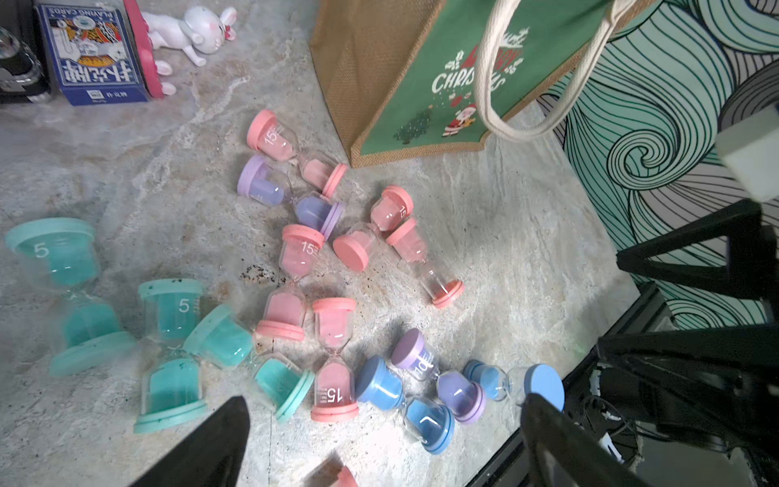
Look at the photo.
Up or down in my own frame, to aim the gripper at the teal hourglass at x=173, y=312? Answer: Down.
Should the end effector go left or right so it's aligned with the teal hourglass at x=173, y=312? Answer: Left.
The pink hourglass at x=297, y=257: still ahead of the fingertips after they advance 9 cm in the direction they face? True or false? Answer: True.
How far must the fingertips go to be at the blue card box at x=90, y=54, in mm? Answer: 382 mm.
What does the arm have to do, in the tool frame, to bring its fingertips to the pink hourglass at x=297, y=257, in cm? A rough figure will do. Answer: Left: 8 cm, then down: 4 cm, then forward: 17 cm.
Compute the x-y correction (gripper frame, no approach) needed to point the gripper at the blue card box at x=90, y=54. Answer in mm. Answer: Left: 271 mm, then up: 125 mm.
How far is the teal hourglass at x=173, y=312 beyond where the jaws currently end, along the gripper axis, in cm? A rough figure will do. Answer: 10 cm.
